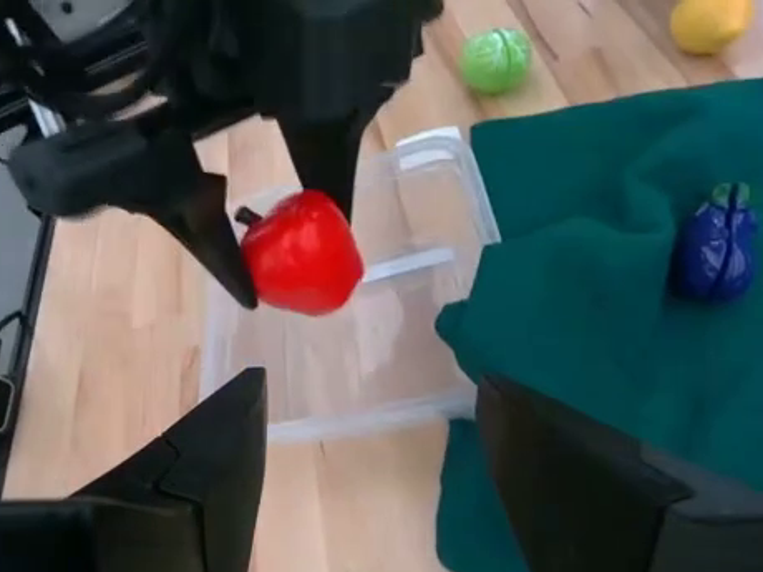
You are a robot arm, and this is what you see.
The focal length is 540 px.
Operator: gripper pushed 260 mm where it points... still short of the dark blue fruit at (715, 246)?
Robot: No
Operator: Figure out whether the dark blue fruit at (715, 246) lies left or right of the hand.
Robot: Should be right.
